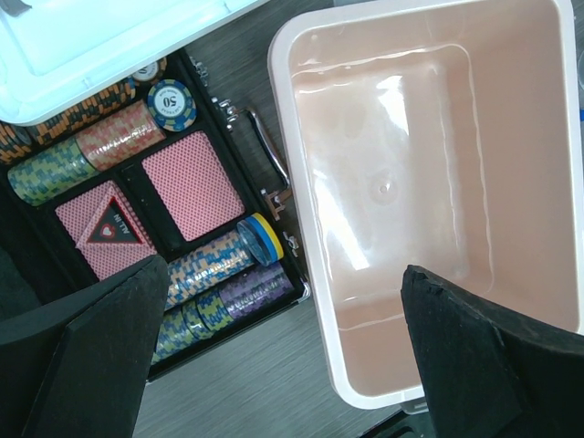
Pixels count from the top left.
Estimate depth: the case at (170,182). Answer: I'd say 0.379 meters.
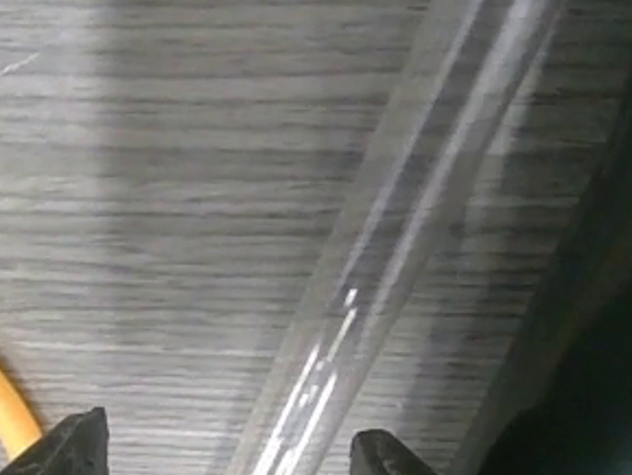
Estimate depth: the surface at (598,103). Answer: I'd say 0.140 meters.
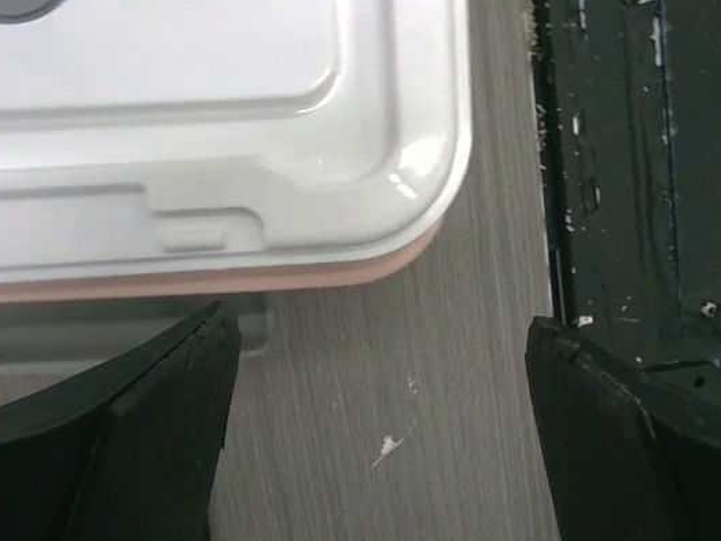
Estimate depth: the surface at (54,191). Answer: I'd say 0.148 meters.
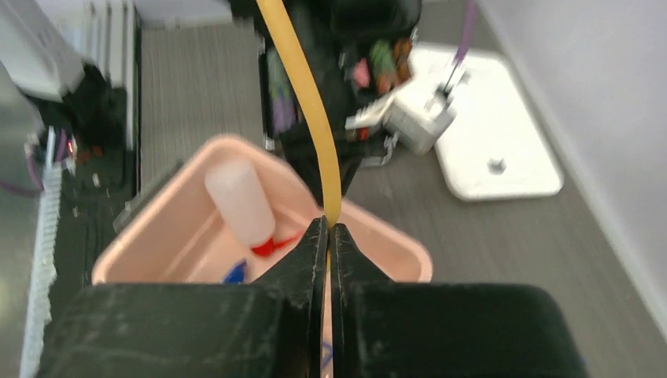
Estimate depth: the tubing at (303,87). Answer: I'd say 0.111 meters.
